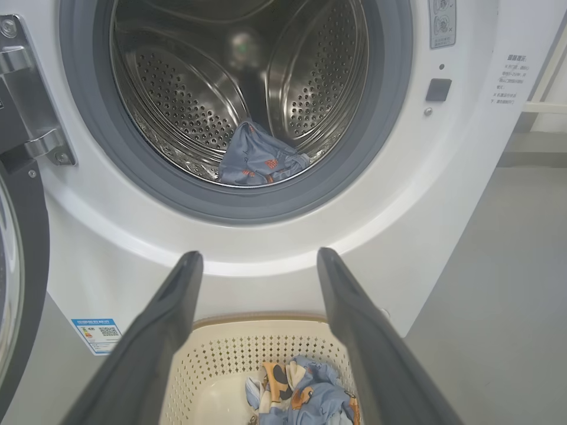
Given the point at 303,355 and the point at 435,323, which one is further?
the point at 435,323

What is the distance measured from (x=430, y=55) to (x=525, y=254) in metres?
0.747

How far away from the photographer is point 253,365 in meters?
0.495

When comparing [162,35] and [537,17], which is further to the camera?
[162,35]

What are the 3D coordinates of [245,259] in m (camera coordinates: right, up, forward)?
(-0.055, -0.067, 0.413)

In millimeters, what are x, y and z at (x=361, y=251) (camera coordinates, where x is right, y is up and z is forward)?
(105, -54, 405)

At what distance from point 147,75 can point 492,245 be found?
0.946m

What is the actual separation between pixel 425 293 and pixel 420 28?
38.4 cm

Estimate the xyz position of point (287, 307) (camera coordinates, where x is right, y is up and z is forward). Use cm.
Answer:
(0.4, -14.9, 46.1)

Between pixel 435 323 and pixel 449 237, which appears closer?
pixel 449 237

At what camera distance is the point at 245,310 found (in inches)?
17.91

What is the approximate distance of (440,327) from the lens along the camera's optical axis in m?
0.599

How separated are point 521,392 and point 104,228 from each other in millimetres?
709

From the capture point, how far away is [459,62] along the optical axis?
0.946ft

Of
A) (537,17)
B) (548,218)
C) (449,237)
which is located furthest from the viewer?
(548,218)

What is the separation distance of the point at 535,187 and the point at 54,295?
1440 mm

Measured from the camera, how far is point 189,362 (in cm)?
44.2

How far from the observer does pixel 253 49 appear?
531 millimetres

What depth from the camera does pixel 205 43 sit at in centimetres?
51.6

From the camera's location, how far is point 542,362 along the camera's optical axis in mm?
547

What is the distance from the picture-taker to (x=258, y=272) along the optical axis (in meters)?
0.413

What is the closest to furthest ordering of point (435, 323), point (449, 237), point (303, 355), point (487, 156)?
point (487, 156)
point (449, 237)
point (303, 355)
point (435, 323)
